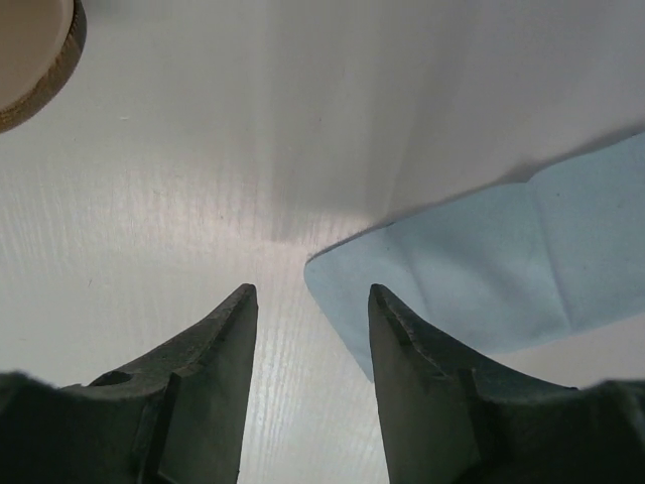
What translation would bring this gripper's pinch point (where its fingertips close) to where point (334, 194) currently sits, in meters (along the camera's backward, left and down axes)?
(-0.004, -0.008, -0.034)

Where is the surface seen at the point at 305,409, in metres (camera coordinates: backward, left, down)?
(-0.209, 0.008, 0.081)

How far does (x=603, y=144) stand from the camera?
0.138 m

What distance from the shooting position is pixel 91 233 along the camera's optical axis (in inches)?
6.72

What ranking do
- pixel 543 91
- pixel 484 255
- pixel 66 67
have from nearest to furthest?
pixel 66 67, pixel 543 91, pixel 484 255

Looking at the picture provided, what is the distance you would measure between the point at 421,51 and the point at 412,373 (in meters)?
0.096

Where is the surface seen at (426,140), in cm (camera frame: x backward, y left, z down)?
(-14.2, -3.4, -3.3)

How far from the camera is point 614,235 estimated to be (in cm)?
15.2

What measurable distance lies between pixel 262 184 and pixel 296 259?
33 millimetres

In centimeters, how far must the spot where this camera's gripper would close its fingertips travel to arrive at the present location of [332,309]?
3.2

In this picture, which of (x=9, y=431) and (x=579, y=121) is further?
(x=579, y=121)

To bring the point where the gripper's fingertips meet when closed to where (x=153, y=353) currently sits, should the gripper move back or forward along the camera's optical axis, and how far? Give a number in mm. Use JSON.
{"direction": "back", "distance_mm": 62}

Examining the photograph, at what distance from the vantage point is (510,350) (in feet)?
0.593

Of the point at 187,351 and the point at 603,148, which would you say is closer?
the point at 187,351

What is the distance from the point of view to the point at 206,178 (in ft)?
0.510

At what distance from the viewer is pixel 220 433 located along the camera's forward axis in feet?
0.283

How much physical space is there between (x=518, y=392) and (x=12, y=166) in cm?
18.1

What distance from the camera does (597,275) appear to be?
0.160 metres

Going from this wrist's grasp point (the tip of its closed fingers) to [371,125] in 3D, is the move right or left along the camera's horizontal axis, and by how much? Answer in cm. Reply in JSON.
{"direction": "right", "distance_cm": 2.0}

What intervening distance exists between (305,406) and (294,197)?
0.357ft

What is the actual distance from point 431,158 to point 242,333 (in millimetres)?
84

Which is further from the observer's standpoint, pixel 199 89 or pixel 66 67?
pixel 199 89

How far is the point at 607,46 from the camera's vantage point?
12.5 centimetres

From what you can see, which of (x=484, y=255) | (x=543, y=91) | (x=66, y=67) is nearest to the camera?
(x=66, y=67)

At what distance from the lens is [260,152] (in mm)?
149

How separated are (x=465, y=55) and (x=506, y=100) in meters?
0.019

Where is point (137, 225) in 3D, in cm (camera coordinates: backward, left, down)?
(-16.7, 7.2, -0.6)
